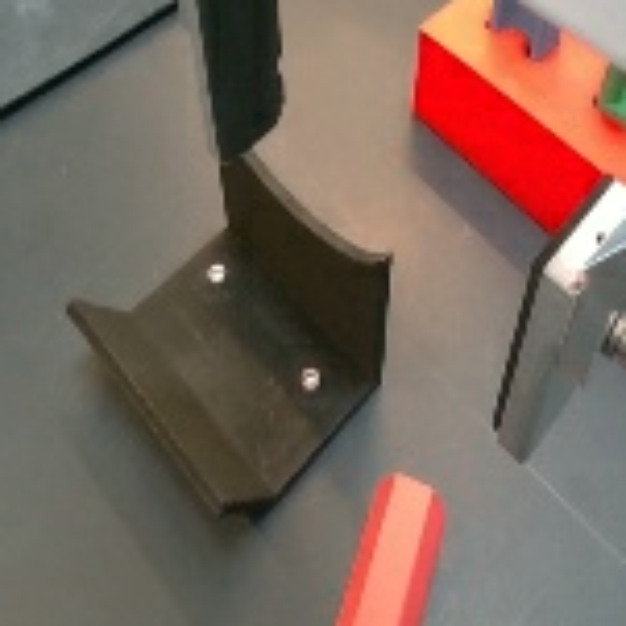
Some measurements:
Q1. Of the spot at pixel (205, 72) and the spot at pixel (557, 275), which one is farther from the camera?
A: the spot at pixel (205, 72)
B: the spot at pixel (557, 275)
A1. A

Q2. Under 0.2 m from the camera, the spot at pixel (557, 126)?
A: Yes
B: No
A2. B

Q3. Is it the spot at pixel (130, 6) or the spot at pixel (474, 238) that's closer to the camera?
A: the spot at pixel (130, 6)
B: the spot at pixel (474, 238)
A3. B

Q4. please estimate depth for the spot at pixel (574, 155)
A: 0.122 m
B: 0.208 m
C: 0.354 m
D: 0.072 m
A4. C

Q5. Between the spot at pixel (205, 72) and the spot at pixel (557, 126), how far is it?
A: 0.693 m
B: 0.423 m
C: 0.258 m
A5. C

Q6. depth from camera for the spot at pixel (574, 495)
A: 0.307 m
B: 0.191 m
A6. A

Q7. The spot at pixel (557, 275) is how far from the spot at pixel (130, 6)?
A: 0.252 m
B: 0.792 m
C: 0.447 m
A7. C

